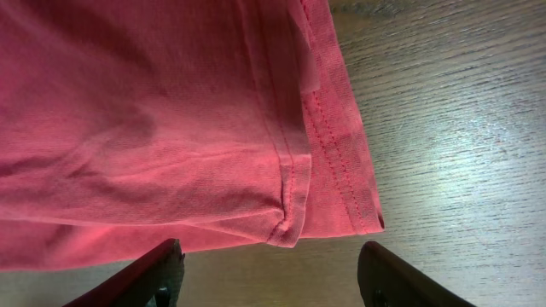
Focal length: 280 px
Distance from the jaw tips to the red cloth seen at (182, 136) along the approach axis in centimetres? ~4.3cm
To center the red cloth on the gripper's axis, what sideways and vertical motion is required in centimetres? left by 3.9cm, up by 2.6cm
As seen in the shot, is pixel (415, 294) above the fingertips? no
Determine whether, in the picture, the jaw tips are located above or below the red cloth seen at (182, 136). below
